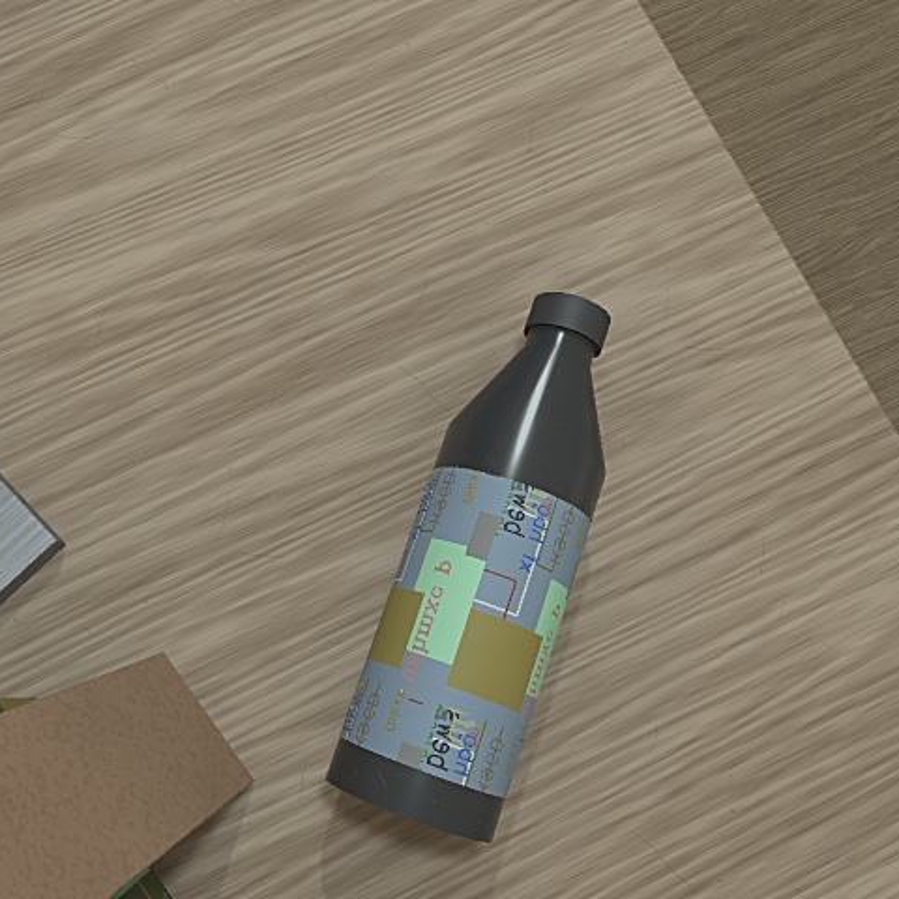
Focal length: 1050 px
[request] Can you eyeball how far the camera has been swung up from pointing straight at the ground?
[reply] Approximately 14 deg
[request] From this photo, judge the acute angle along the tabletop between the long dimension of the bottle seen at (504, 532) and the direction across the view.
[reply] Approximately 71 deg
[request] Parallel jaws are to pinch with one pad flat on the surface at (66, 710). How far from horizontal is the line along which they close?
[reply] Approximately 18 deg
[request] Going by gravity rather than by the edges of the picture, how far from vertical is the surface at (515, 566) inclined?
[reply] Approximately 77 deg
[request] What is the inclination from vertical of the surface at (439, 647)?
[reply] Approximately 73 deg
